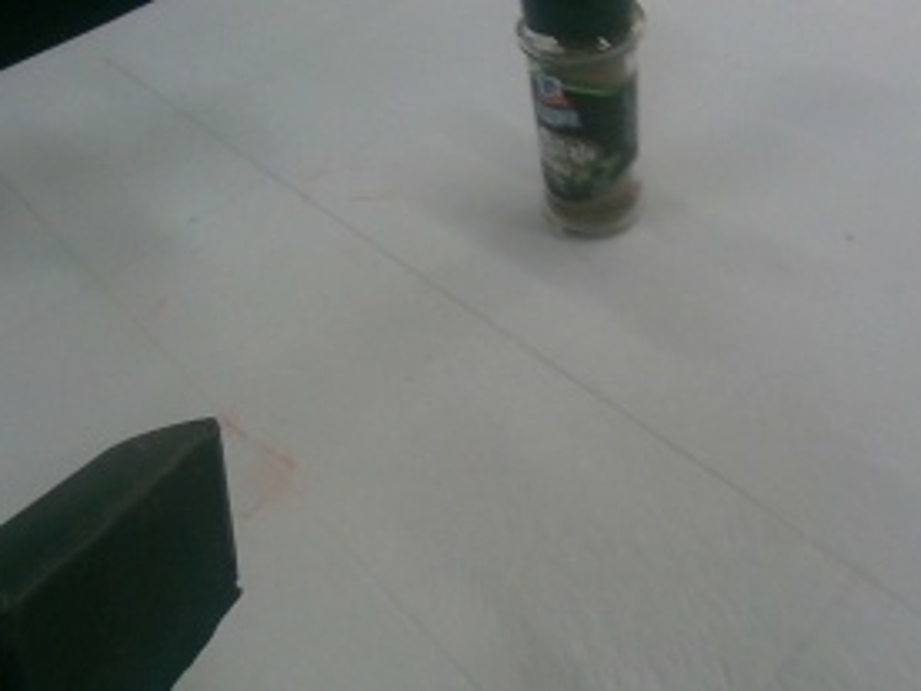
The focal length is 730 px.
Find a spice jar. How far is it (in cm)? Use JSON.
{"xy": [578, 35], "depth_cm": 22.5}
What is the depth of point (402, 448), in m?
0.243
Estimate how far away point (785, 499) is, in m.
0.213
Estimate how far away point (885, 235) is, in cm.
27.1
